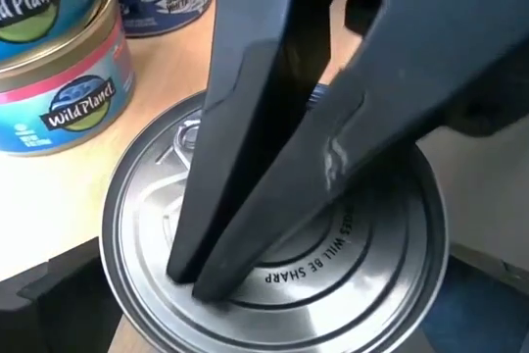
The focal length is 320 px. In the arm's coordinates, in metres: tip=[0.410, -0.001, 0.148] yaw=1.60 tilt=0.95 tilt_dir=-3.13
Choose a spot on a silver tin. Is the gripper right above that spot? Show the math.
Silver tin: at (282, 255)
Going straight down, the gripper lands at: (265, 234)
Offset right in the picture ~ 0.000 m
Offset up in the picture ~ -0.019 m
Picture right, in the arm's axes = (cos(yaw), sin(yaw)) = (cos(1.60), sin(1.60)) = (-0.029, 1.000)
Picture up, in the arm's axes = (-sin(yaw), cos(yaw)) = (-1.000, -0.029)
Move = offset right * picture right + offset up * picture up = 0.000 * (-0.029, 1.000) + (-0.019) * (-1.000, -0.029) = (0.019, 0.001) m
Target = tip + move = (0.410, -0.001) + (0.019, 0.001) = (0.429, 0.000) m
Distance to move = sqrt(0.019**2 + 0.001**2) = 0.019 m
Lined up (within 0.02 m)? 0.019 < 0.02, so yes
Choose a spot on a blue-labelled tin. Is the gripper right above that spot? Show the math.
Blue-labelled tin: at (27, 78)
Going straight down, the gripper lands at: (265, 234)
Offset right in the picture ~ -0.079 m
Offset up in the picture ~ 0.040 m
Picture right, in the arm's axes = (cos(yaw), sin(yaw)) = (cos(1.60), sin(1.60)) = (-0.029, 1.000)
Picture up, in the arm's axes = (-sin(yaw), cos(yaw)) = (-1.000, -0.029)
Move = offset right * picture right + offset up * picture up = -0.079 * (-0.029, 1.000) + 0.040 * (-1.000, -0.029) = (-0.038, -0.080) m
Target = tip + move = (0.410, -0.001) + (-0.038, -0.080) = (0.372, -0.081) m
Distance to move = sqrt((-0.038)**2 + (-0.080)**2) = 0.089 m
Lined up (within 0.02 m)? 0.089 >= 0.02, so no
